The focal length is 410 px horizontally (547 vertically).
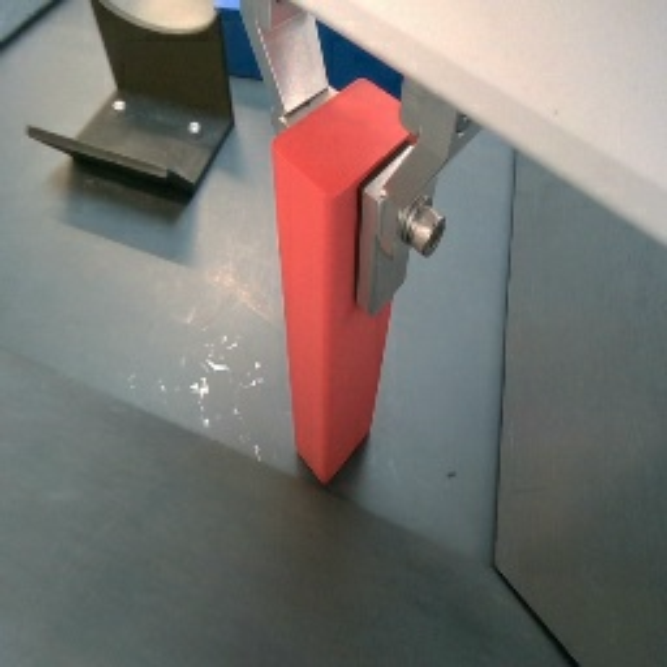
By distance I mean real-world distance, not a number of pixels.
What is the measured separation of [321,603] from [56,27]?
0.532m

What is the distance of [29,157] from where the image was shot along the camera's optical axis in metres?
0.347

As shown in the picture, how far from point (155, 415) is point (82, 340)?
0.238 feet

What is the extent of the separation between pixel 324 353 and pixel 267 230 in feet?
0.568

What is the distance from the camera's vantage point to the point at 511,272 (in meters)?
0.290

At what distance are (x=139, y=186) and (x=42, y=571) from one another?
26.0 cm

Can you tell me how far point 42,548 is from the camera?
137mm

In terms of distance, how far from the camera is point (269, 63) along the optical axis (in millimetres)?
125

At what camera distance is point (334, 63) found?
38.5cm

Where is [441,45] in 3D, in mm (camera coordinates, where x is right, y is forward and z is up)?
(20, 71, 38)

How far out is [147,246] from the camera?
305mm

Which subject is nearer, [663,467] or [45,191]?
[663,467]

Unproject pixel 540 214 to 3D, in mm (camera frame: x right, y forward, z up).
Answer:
(156, 294, 65)

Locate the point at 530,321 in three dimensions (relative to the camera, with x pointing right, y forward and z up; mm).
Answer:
(130, 257, 6)

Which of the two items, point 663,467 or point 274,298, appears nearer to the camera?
point 663,467

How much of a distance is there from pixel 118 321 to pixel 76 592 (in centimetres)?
17.3

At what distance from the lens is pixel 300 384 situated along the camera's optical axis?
192 millimetres

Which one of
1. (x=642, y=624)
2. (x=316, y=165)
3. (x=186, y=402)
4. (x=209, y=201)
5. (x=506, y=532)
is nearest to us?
(x=316, y=165)

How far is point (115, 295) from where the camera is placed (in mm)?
284

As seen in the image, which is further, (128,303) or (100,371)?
(128,303)

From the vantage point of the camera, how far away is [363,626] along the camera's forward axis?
147mm

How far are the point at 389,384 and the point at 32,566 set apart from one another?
189 mm

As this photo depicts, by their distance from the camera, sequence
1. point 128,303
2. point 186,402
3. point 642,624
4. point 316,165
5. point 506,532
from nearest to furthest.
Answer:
1. point 316,165
2. point 642,624
3. point 506,532
4. point 186,402
5. point 128,303
